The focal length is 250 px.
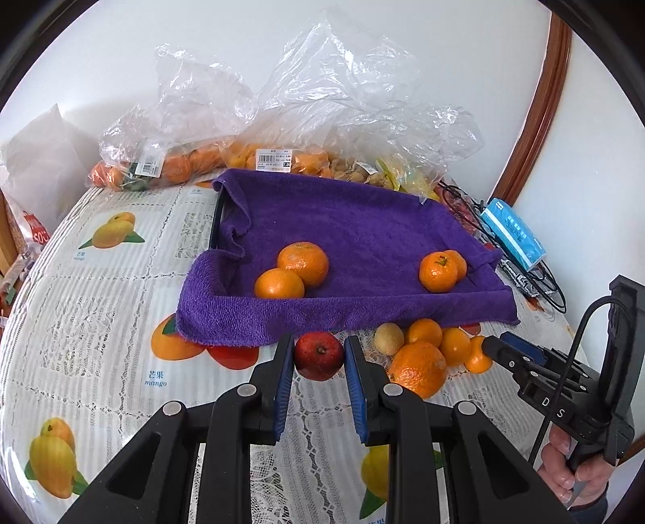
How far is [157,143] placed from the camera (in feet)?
0.732

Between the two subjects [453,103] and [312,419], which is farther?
[453,103]

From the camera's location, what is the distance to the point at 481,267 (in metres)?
0.282

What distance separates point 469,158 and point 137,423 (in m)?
0.767

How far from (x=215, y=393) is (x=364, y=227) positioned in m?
0.253

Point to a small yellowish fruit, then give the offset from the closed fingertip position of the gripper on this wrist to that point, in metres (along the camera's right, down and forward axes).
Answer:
(389,339), offset (0.054, 0.011, 0.050)

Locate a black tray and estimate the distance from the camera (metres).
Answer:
(215, 218), 0.205 metres

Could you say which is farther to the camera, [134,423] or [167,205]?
[167,205]

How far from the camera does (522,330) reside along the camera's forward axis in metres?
0.260

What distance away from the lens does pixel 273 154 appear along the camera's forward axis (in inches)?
13.28

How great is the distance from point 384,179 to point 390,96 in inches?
8.57

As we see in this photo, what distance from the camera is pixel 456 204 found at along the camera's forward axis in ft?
1.320

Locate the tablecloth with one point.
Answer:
(100, 323)

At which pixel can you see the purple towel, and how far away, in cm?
(363, 226), 30.9 cm

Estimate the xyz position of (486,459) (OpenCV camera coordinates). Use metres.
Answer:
(0.048, 0.051, 0.044)

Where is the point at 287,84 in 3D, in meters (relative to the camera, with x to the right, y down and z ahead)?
(-0.034, -0.214, 0.209)

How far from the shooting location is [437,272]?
0.760ft

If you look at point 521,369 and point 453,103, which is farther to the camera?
point 453,103

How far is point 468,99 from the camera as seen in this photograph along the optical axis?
38.3cm

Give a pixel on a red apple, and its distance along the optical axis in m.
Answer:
(318, 361), 0.105 m

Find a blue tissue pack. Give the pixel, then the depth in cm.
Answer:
[514,234], 36.9 cm

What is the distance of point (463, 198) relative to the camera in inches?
16.92

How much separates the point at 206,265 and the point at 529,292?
1.502 ft
